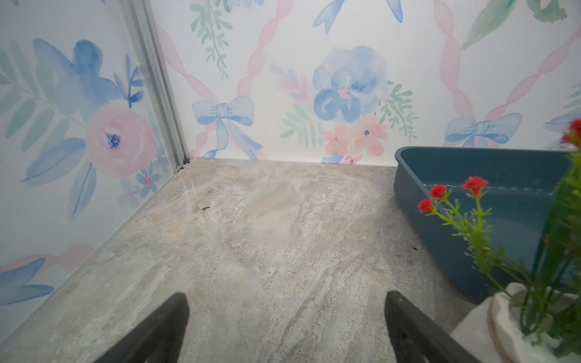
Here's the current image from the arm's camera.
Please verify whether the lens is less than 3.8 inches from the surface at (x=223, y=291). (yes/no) No.
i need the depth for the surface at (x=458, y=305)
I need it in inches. 8.2
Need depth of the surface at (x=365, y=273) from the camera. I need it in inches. 9.4
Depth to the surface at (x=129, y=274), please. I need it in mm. 238
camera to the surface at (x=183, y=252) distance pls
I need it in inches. 10.4
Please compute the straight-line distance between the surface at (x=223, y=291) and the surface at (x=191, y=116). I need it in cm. 39.6
